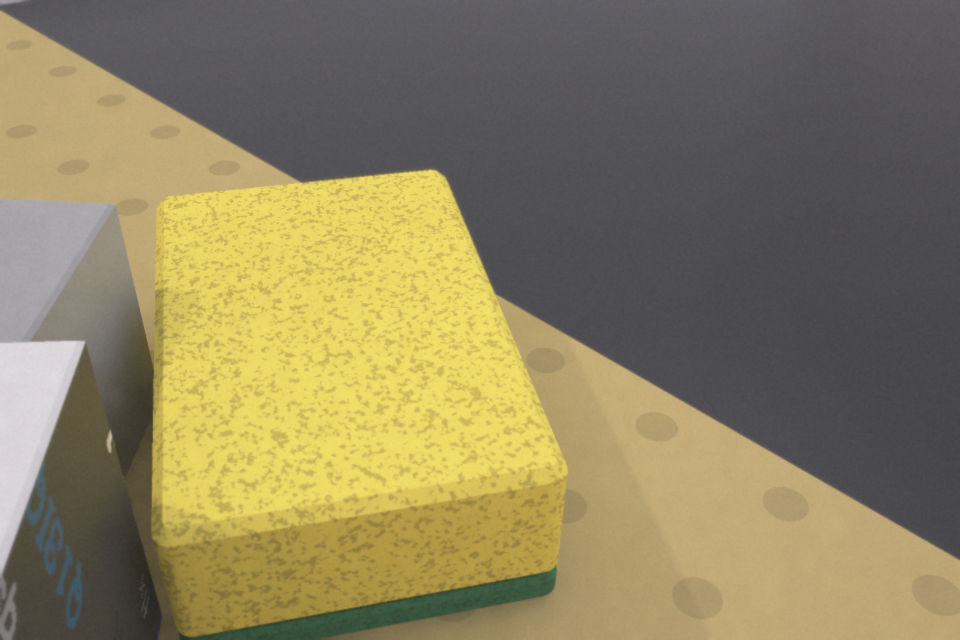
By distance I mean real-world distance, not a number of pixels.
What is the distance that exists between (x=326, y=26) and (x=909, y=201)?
1570 mm

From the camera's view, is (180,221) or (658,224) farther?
(658,224)

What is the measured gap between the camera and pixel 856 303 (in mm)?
1825

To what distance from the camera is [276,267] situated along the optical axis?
0.687 feet

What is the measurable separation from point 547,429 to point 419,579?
34mm

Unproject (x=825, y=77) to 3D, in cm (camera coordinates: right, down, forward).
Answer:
(87.8, -61.7, 258.2)

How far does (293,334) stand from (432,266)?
34mm

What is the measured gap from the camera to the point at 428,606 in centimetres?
17.9

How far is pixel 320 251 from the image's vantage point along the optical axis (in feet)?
0.703

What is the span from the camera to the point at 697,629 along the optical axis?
0.181 m

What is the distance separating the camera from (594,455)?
21.5 centimetres

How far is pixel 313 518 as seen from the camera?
0.159 metres

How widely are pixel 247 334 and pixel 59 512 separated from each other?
0.221 ft

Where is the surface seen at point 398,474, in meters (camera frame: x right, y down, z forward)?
(-0.013, 0.025, 0.164)

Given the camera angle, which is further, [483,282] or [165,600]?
[483,282]

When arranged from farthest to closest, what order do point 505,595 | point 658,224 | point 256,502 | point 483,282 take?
1. point 658,224
2. point 483,282
3. point 505,595
4. point 256,502

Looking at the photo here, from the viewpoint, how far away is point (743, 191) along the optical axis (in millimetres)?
2126

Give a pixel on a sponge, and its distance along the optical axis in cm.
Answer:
(340,415), 17.5 cm
